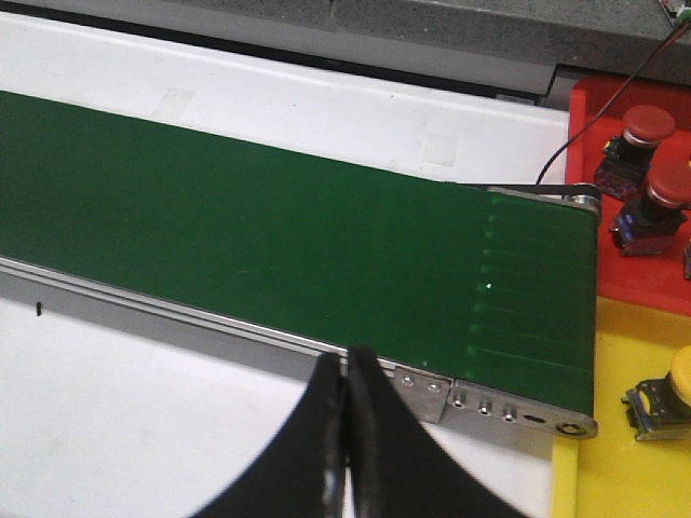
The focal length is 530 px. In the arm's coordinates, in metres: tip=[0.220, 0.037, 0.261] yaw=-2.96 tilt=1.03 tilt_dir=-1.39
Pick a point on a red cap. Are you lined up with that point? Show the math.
Red cap: pixel (649, 123)
Spot straight below the gripper: below the picture
Gap right in the picture ≈ 0.232 m
Gap up in the picture ≈ 0.281 m
Picture right, in the arm's axes = (cos(yaw), sin(yaw)) = (cos(-2.96), sin(-2.96)) = (-0.984, -0.181)
Picture up, in the arm's axes = (-sin(yaw), cos(yaw)) = (0.181, -0.984)
Move = gap right × picture right + gap up × picture up = 0.232 × (-0.984, -0.181) + 0.281 × (0.181, -0.984) = (-0.177, -0.318) m
New position = tip + move = (0.220, 0.037) + (-0.177, -0.318) = (0.043, -0.281) m
Length of the move = √((-0.177)² + (-0.318)²) = 0.364 m
Lined up (within 0.02 m)? 0.364 ≥ 0.02, so no
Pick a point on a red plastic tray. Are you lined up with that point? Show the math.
Red plastic tray: pixel (651, 281)
Spot straight below the gripper: below the picture
Gap right in the picture ≈ 0.233 m
Gap up in the picture ≈ 0.189 m
Picture right, in the arm's axes = (cos(yaw), sin(yaw)) = (cos(-2.96), sin(-2.96)) = (-0.984, -0.181)
Picture up, in the arm's axes = (-sin(yaw), cos(yaw)) = (0.181, -0.984)
Move = gap right × picture right + gap up × picture up = 0.233 × (-0.984, -0.181) + 0.189 × (0.181, -0.984) = (-0.195, -0.228) m
New position = tip + move = (0.220, 0.037) + (-0.195, -0.228) = (0.025, -0.191) m
Length of the move = √((-0.195)² + (-0.228)²) = 0.300 m
Lined up (within 0.02 m)? 0.300 ≥ 0.02, so no
